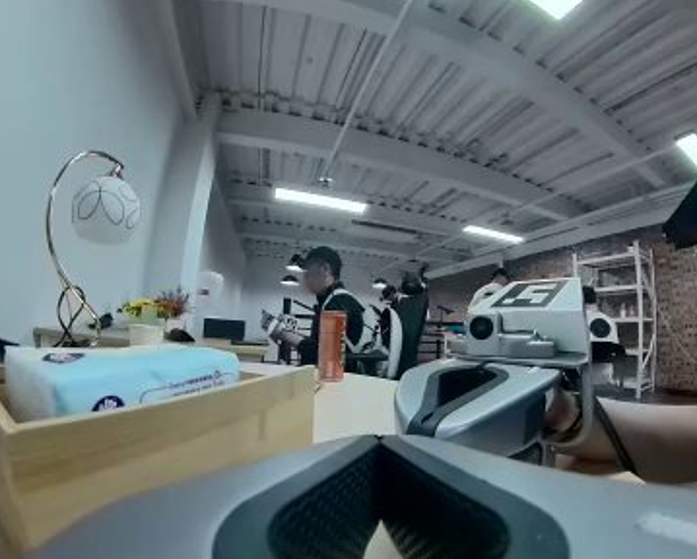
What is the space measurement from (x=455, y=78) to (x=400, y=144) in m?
0.947

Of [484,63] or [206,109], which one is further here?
[206,109]

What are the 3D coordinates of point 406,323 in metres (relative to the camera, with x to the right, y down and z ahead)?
(0.322, 0.242, 1.585)

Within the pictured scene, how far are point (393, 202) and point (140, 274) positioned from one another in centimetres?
327.0

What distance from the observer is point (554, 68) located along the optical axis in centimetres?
164.6

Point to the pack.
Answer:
[117, 375]

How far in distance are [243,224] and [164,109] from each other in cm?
259.2

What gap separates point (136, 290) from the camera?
1.942 m

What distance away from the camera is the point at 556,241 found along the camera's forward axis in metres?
3.775

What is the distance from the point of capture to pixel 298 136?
2616 millimetres

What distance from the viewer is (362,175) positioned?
3.551 meters

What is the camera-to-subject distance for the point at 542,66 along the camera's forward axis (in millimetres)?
1664

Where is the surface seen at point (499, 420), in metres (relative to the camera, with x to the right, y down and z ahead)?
(0.071, 0.066, 0.118)

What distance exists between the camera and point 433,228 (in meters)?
4.292

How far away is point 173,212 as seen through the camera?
2.167 meters

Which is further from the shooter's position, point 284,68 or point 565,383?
point 284,68

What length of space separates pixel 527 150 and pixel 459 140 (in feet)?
2.470

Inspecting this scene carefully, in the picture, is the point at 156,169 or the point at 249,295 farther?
the point at 249,295
